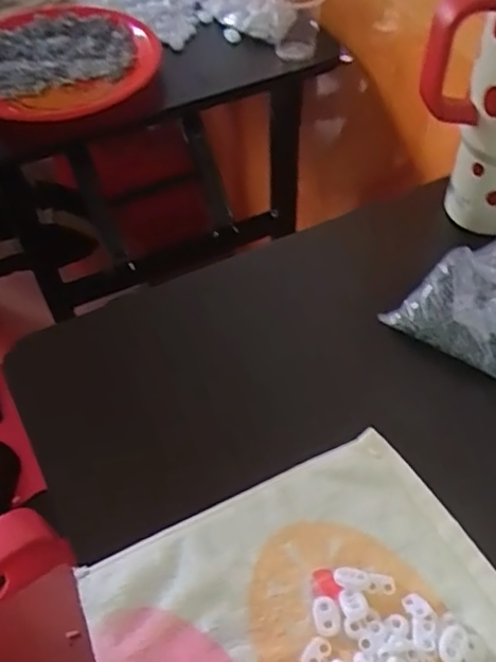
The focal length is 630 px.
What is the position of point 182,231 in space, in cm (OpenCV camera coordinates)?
(-12.1, -18.3, 120.1)

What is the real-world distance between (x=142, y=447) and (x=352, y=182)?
50.2 centimetres

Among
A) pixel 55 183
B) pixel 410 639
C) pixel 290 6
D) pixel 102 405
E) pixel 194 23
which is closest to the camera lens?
pixel 410 639

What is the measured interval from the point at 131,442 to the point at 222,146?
48.2cm

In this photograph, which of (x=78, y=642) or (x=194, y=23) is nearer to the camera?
(x=194, y=23)

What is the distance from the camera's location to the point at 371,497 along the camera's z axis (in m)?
0.403

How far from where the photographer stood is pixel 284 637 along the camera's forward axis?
1.153 ft

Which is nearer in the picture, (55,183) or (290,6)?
(290,6)

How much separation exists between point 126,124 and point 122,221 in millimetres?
444

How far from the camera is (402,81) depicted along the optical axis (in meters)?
0.804

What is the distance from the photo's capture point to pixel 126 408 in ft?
2.302

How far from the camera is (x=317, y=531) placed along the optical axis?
38.6 centimetres

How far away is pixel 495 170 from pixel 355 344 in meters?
0.220

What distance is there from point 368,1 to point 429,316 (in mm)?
545

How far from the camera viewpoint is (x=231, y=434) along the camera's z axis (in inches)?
28.73

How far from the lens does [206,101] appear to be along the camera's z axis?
0.751 metres

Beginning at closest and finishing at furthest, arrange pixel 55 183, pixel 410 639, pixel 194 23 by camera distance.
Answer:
pixel 410 639 → pixel 194 23 → pixel 55 183

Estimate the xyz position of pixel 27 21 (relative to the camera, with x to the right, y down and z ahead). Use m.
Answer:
(-0.276, -0.384, 0.841)

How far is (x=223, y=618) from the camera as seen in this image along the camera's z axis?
1.175 feet

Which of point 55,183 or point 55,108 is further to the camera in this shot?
point 55,183

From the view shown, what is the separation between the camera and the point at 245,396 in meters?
0.699

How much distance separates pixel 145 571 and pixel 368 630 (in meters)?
0.138

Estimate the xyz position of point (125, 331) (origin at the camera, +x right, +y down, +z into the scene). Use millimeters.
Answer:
(-120, 1, 621)
